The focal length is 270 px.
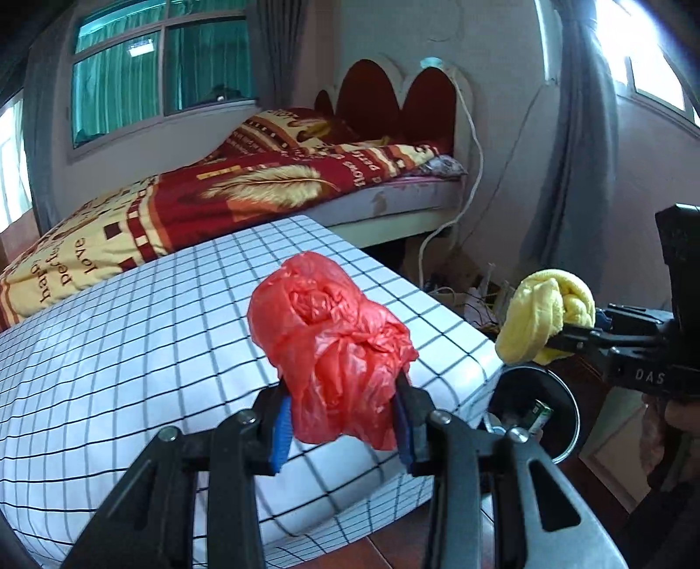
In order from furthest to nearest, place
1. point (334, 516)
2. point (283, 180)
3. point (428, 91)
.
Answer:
1. point (428, 91)
2. point (283, 180)
3. point (334, 516)

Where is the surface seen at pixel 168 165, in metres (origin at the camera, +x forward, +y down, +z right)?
(1.462, -0.963, -1.258)

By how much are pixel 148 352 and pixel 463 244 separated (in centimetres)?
120.1

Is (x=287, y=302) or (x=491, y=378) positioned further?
(x=491, y=378)

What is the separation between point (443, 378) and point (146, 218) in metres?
0.649

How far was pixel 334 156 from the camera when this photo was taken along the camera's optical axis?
72.1 centimetres

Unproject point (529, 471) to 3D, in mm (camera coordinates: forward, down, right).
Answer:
(47, 46, 50)

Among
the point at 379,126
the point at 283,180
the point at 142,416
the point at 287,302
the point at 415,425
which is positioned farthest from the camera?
the point at 379,126

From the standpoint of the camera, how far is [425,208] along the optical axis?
0.915m

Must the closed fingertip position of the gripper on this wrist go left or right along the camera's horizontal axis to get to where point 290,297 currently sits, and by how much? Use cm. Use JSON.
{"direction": "left", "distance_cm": 2.0}

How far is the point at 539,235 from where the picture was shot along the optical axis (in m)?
0.635

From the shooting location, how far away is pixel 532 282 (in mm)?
149

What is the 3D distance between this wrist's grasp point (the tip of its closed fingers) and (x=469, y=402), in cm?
17.0

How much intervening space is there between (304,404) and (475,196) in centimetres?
114.6

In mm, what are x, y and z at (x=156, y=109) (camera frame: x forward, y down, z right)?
(1228, -1383, -1356)

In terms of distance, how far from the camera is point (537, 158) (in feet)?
2.164

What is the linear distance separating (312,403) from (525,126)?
3.551 feet

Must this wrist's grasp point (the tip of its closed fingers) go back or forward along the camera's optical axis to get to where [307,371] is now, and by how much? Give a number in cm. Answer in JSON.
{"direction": "back", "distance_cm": 4.0}

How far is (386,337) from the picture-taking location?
0.361ft

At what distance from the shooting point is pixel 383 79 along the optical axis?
104.9 cm

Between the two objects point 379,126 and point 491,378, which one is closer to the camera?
point 491,378

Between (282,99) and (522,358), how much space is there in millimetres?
2215

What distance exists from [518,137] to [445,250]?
58.7 centimetres

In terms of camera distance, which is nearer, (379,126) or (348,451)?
(348,451)

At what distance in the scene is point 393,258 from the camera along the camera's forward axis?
3.709 feet

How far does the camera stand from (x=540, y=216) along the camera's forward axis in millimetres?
611

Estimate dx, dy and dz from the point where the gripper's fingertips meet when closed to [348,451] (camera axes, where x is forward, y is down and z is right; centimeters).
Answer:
(5.2, 8.3, 0.5)
